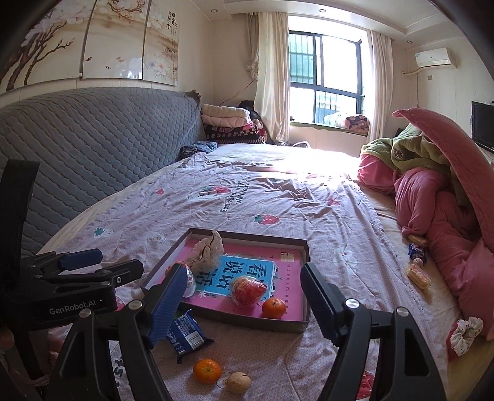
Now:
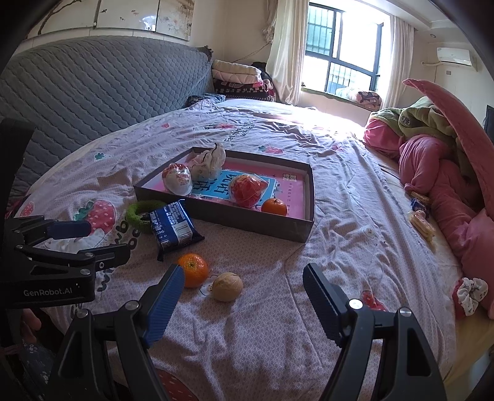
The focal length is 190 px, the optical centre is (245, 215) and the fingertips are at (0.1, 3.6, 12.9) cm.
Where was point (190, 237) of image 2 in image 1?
[202, 343]
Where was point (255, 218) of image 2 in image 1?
[257, 321]
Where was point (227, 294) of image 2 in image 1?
[239, 390]
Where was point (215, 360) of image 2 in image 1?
out of view
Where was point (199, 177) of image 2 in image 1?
[200, 272]
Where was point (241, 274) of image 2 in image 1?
[249, 370]
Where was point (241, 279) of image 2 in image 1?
[249, 376]
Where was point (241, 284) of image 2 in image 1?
[249, 381]
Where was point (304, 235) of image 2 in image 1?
[302, 329]
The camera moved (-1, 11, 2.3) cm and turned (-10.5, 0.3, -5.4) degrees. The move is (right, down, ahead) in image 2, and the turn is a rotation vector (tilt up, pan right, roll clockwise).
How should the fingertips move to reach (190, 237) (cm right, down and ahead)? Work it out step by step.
In image 1: (202, 343)
Lens distortion: too large to triangulate
Depth by eye ~ 23.4 cm
Right of the camera = (x - centre x) * depth / focal length = (190 - 245) * 23.4 / 190 = -6.8 cm
Down from the camera = (y - centre y) * depth / focal length = (237 - 215) * 23.4 / 190 = 2.7 cm
Offset = (right, down, depth) - fingertips = (-6.8, 2.7, 23.4) - (0.1, 3.6, 12.9) = (-6.9, -0.9, 10.5) cm
Would closing now pinch that exact spot? no
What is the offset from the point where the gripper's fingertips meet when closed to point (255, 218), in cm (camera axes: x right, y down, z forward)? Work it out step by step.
In image 1: (257, 321)
Lens distortion: too large to triangulate
Depth by eye ~ 25.6 cm
Right of the camera = (x - centre x) * depth / focal length = (255 - 245) * 25.6 / 190 = 1.3 cm
Down from the camera = (y - centre y) * depth / focal length = (218 - 215) * 25.6 / 190 = 0.4 cm
Offset = (right, down, depth) - fingertips = (1.3, 0.4, 25.6) - (0.1, 3.6, 12.9) = (1.2, -3.2, 12.7) cm
Would closing now pinch that exact spot? no
